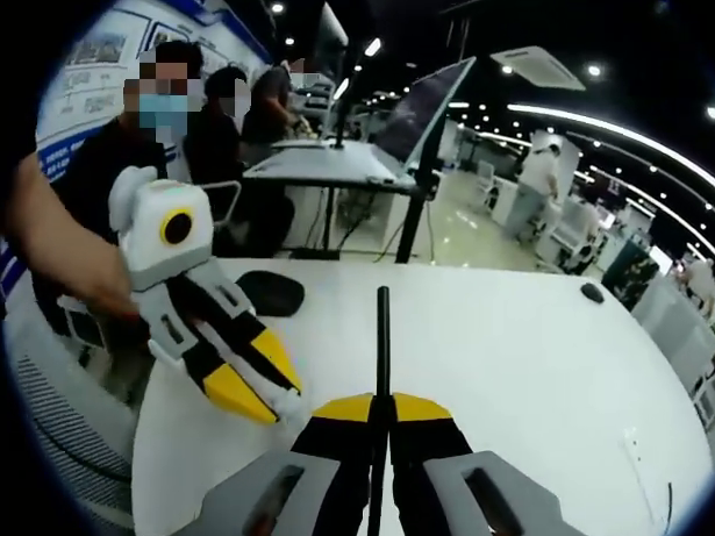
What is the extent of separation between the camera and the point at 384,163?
442 millimetres

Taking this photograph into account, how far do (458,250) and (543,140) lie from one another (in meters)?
3.82

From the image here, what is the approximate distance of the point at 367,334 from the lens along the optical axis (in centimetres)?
28.6

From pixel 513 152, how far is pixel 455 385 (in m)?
6.07

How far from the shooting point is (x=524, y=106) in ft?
10.88

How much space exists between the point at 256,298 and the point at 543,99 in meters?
5.43

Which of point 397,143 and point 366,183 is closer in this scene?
point 366,183

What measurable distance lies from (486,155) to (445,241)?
11.753 ft

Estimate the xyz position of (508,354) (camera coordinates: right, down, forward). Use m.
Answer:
(0.209, 0.119, 0.281)

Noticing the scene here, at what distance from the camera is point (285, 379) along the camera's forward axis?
14.4 cm

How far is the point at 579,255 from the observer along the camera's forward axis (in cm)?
208.0

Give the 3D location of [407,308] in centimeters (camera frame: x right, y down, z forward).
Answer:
(7.0, 5.8, 34.0)

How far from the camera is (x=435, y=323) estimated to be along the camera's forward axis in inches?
12.57

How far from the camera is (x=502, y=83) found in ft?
10.16

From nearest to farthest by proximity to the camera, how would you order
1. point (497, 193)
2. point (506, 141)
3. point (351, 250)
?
1. point (351, 250)
2. point (497, 193)
3. point (506, 141)

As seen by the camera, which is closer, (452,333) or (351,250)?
(452,333)

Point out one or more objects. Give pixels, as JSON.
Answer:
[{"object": "cable", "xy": [383, 336]}]

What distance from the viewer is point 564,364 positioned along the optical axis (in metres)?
0.26
